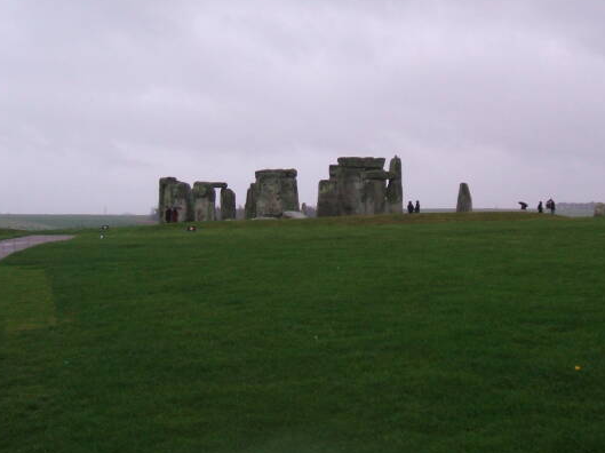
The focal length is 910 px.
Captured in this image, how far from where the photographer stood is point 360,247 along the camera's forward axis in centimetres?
2130

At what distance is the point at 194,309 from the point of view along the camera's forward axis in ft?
40.6

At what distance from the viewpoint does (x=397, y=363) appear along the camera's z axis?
872cm

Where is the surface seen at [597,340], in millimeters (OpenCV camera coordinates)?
(3002, 1160, 9241)

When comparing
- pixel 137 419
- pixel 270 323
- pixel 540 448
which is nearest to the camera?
pixel 540 448

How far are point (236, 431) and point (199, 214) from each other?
39590mm

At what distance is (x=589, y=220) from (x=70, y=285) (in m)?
22.6

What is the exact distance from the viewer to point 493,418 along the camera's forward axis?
7063 mm

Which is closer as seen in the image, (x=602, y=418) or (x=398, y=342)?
(x=602, y=418)

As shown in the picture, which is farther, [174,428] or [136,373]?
[136,373]

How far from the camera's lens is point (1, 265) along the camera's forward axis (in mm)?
21017

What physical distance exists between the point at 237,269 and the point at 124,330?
579cm

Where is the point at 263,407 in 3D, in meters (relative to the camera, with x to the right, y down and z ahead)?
(-0.33, 1.55, 7.70)

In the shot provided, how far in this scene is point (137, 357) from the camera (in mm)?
9663

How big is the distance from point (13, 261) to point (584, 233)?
1457 centimetres

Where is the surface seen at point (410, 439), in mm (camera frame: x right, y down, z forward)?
(804, 1594, 6722)

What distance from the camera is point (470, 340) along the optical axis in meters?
9.40

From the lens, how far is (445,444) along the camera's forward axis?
21.5 feet

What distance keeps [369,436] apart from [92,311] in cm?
688

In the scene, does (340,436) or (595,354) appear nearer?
(340,436)

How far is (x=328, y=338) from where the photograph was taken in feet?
32.7

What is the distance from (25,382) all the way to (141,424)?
242cm

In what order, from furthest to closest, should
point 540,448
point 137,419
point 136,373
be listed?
1. point 136,373
2. point 137,419
3. point 540,448
